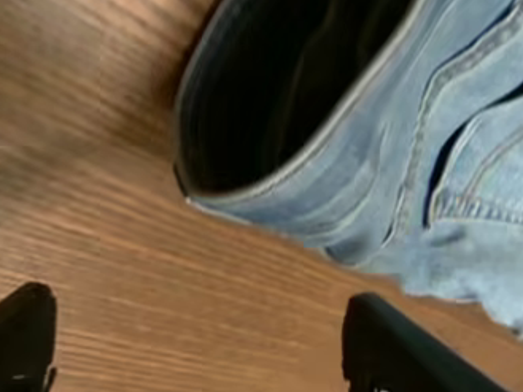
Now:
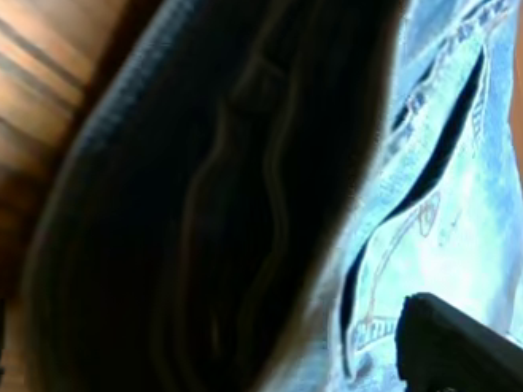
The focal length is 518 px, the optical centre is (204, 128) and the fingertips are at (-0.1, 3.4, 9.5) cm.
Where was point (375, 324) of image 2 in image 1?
[476, 204]
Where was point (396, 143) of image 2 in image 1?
[498, 37]
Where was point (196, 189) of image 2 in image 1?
[306, 53]
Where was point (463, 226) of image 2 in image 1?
out of view
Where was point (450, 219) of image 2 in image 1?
out of view
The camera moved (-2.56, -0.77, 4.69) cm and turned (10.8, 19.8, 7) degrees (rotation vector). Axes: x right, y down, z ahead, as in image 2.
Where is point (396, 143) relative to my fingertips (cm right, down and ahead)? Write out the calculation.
Same point in image 1: (498, 37)
Lens distortion: small
Corrected for the turn = (498, 37) rotated by (-10.8, -19.8, -7) degrees = (285, 121)
Shift in x = 285 - 396 = -111 px
Pixels from centre = 285 - 204 = 81 px
Depth = (focal length * move right - pixels from centre * move ahead) / shift = (518 * (-2.56) - 81 * 4.69) / (-111) = (-1326.08 - 379.89) / (-111) = -1705.97 / (-111) = 15.4 cm
Right of the camera = (x - centre x) * depth / focal length = (396 - 204) * 15.4 / 518 = 5.7 cm
Down from the camera = (y - centre y) * depth / focal length = (143 - 128) * 15.4 / 518 = 0.4 cm
Offset = (right, down, depth) - fingertips = (5.7, 0.4, 15.4) - (-0.1, 3.4, 9.5) = (5.8, -3.0, 5.9) cm
Would closing now pinch that exact spot? no
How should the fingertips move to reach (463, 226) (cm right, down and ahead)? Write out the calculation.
Same point in image 1: out of view, so can't triangulate
Depth ~ 30.9 cm
Right of the camera ~ 15.6 cm
Down from the camera ~ 5.9 cm
Offset = (right, down, depth) - fingertips = (15.6, 5.9, 30.9) - (-0.1, 3.4, 9.5) = (15.7, 2.5, 21.4) cm
Would closing now pinch that exact spot? no
